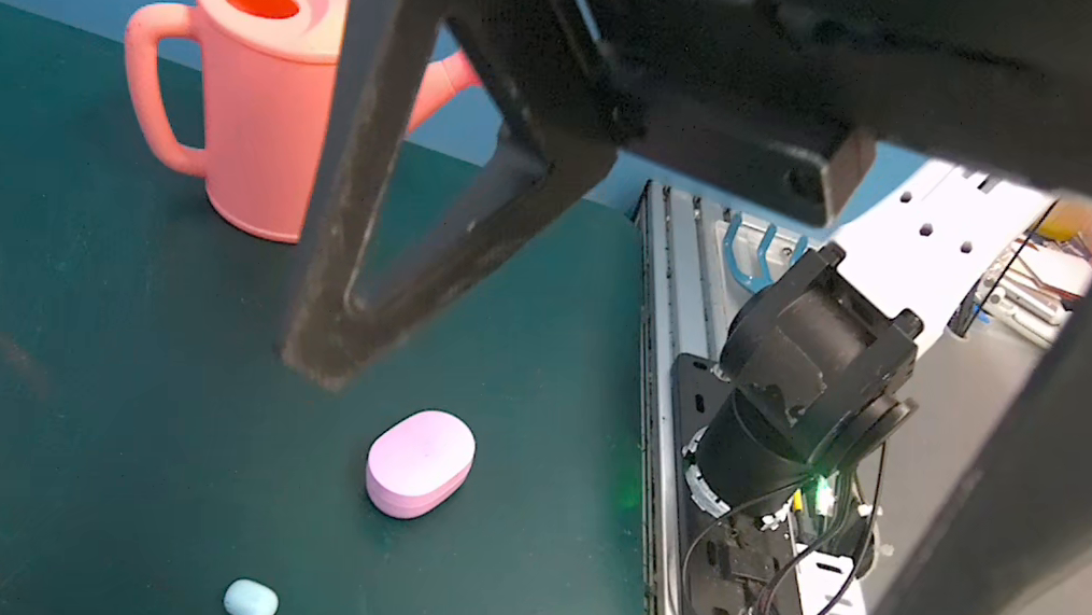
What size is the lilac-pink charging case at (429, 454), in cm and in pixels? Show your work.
Real size ≈ 5.8 cm
Edges: (371, 499), (467, 426)
Apparent size = √((467 - 371)² + (499 - 426)²) = 121 px
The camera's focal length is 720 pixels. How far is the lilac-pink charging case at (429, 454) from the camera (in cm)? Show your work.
Depth = focal length · real size / apparent size = 720 · 5.8 / 121 = 34.5 cm
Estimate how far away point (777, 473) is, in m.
0.377
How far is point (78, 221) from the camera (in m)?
0.402
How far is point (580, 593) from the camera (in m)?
0.372
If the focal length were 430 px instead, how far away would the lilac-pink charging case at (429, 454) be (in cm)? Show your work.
Depth = focal length · real size / apparent size = 430 · 5.8 / 121 = 20.6 cm
